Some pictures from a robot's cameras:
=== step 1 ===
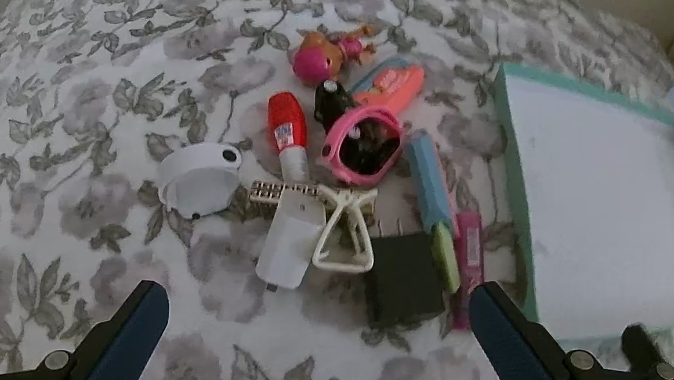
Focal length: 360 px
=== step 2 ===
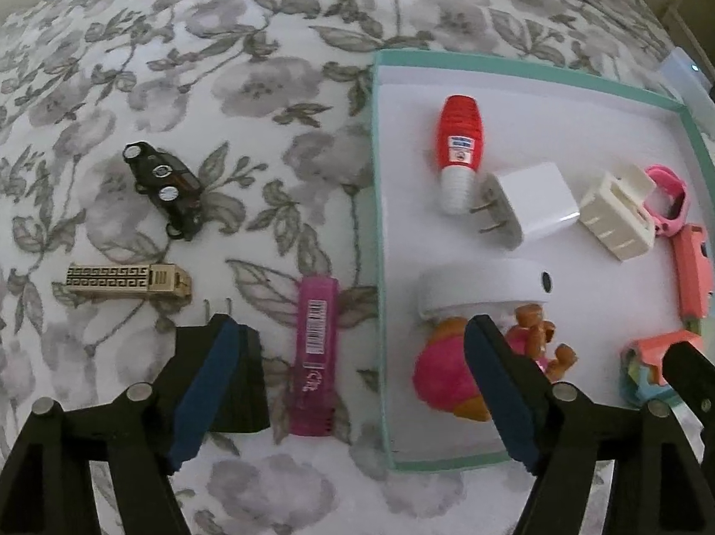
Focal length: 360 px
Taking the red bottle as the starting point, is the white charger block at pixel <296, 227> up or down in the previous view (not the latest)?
down

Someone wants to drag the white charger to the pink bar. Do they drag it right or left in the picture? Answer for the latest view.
left

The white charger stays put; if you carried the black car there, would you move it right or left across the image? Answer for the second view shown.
right

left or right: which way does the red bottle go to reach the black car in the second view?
left

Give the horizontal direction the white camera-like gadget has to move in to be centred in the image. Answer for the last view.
left

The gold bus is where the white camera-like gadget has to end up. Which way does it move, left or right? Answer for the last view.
left

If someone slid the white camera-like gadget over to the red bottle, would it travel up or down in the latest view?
up

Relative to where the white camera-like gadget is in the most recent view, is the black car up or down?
up

